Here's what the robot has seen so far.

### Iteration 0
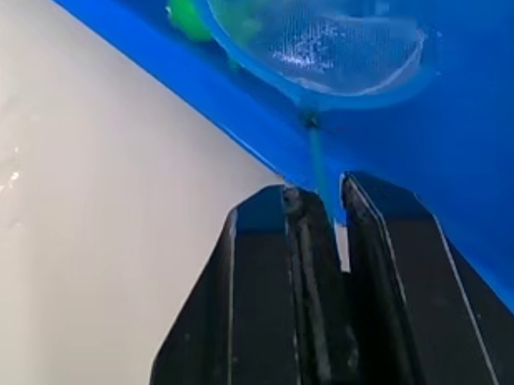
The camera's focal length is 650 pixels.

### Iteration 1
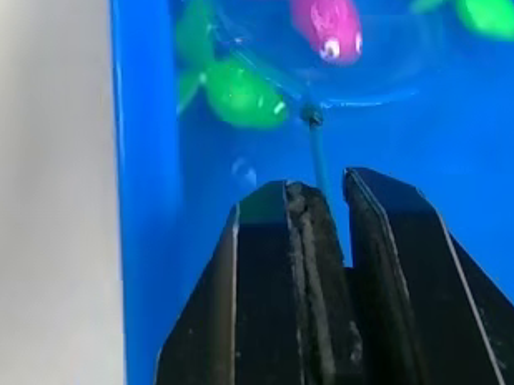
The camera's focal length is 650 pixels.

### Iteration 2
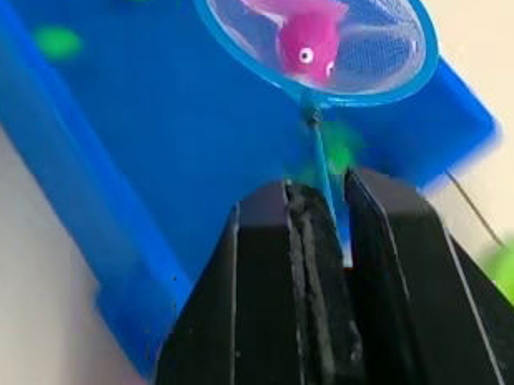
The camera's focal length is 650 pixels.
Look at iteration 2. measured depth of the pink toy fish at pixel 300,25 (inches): 7
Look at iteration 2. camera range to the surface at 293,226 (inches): 3
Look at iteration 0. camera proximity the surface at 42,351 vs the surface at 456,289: surface at 456,289
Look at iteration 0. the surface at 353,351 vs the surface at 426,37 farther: surface at 426,37
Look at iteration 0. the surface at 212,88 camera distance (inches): 7
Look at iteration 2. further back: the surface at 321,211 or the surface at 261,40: surface at 261,40
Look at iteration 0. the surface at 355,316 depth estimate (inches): 3
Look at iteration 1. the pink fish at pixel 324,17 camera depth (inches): 6
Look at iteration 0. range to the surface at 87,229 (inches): 10
